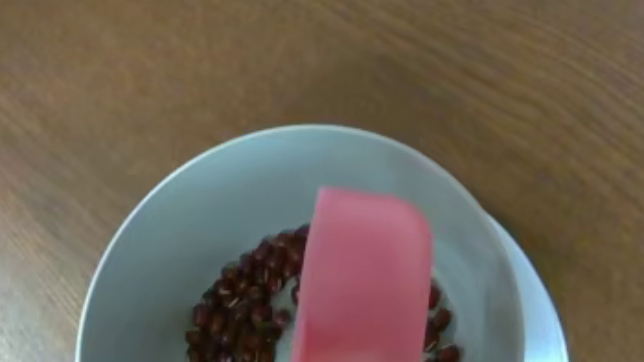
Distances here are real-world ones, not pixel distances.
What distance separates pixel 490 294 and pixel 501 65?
14.6 centimetres

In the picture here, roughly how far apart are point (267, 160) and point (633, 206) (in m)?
0.146

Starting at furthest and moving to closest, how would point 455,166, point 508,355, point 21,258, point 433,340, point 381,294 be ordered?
point 21,258
point 455,166
point 433,340
point 508,355
point 381,294

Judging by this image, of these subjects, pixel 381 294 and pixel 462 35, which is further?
pixel 462 35

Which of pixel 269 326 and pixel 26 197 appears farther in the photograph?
pixel 26 197

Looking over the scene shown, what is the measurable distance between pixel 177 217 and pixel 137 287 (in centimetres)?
2.5

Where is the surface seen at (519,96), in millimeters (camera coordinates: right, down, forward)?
(85, -36, 267)

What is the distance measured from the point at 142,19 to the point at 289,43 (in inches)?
3.62

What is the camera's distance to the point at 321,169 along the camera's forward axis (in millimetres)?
189

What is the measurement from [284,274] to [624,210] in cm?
13.5

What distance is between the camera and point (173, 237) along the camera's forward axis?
0.189 m

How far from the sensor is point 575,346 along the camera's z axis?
21.5 cm

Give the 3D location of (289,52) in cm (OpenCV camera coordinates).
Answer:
(-1.6, -6.4, 30.6)

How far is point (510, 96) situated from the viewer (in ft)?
0.878

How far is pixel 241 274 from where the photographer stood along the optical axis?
20.6 cm

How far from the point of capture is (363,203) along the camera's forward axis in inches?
4.63

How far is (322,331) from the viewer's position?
0.350 feet

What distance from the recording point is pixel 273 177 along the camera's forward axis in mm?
192

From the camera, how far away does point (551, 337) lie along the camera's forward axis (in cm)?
18.3

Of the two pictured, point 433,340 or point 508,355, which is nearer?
point 508,355

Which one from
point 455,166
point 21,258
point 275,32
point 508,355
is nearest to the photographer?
point 508,355

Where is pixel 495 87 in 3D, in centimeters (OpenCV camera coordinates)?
(7.6, -4.1, 27.1)
